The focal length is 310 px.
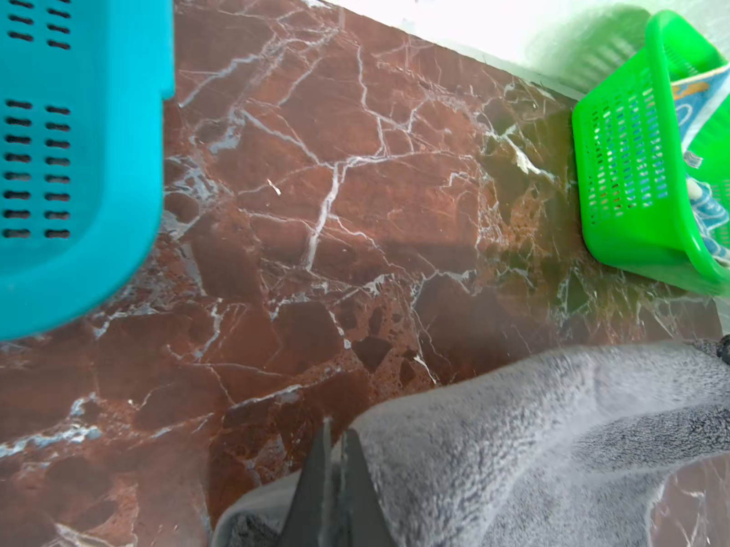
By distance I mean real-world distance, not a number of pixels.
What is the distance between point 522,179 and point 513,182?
0.051ft

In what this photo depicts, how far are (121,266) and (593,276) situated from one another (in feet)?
1.467

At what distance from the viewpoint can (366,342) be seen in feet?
0.729

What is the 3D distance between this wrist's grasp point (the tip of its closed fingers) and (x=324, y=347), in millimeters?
113

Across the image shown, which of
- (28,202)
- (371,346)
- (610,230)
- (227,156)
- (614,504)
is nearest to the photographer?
(28,202)

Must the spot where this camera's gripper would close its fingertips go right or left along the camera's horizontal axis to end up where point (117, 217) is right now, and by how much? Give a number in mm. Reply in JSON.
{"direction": "left", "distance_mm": 55}

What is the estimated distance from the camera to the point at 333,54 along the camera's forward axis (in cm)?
24.7

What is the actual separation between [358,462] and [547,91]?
464 mm

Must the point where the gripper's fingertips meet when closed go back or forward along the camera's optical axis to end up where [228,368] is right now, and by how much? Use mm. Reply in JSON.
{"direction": "forward", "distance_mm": 80}

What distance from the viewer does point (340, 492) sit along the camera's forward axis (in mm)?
78

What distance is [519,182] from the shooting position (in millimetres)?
341

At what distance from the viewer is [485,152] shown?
0.322 meters

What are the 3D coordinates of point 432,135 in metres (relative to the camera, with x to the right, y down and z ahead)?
(0.060, -0.118, 0.289)

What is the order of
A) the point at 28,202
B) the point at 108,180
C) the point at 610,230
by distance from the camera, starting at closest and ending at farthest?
the point at 108,180 → the point at 28,202 → the point at 610,230

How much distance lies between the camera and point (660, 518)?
37.1 centimetres

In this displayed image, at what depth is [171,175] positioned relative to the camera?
0.570ft

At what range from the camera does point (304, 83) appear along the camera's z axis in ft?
0.752

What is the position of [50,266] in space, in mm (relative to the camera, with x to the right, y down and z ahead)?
(-76, -2, 68)

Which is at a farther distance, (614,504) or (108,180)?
(614,504)

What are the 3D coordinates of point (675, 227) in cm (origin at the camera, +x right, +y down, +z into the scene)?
(26.1, -3.7, 28.7)

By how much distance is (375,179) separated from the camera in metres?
0.248

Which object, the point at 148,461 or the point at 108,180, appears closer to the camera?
the point at 108,180

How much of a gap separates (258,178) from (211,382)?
12.3 cm

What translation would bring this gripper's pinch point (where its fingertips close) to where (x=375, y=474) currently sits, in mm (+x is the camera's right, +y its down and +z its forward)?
(13, 13, 12)

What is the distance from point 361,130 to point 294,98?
0.186 ft

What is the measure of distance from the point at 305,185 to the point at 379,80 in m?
0.121

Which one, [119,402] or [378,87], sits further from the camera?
[378,87]
